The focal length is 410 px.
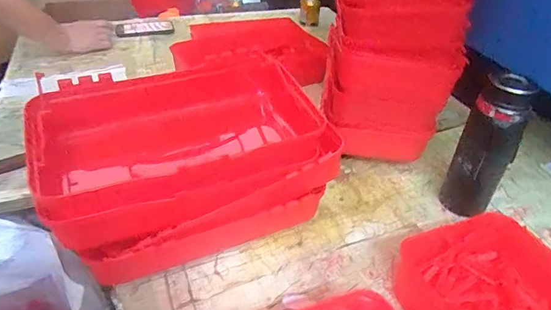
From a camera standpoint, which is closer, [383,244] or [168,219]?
[168,219]

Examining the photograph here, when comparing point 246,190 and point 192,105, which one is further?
point 192,105

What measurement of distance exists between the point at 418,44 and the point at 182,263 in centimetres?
48.5

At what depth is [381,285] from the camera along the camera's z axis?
563mm

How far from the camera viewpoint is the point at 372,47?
25.85 inches

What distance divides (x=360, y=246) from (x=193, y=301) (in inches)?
10.24

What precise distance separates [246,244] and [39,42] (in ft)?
2.567

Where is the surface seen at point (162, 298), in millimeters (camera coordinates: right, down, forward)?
(-148, 188, 540)

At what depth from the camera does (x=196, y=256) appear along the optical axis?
0.575 metres

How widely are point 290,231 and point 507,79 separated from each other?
1.293ft

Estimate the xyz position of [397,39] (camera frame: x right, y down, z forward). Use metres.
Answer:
(0.194, -0.183, 0.642)

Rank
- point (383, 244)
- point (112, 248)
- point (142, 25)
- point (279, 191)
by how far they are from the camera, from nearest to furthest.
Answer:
point (112, 248)
point (279, 191)
point (383, 244)
point (142, 25)

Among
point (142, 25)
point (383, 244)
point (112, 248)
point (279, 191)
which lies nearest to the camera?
point (112, 248)

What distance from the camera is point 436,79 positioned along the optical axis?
2.153ft

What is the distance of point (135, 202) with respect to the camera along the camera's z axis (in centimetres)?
46.5

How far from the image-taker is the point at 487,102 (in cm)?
60.5

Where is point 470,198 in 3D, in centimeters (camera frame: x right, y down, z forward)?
(33.0, 7.4, 67.9)

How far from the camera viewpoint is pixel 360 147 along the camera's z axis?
72.4 cm

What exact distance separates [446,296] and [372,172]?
11.67 inches

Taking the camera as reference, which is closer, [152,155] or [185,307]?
[185,307]

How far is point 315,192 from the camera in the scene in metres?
0.602

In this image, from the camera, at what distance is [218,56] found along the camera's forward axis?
62.5 cm

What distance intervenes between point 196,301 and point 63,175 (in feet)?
0.875
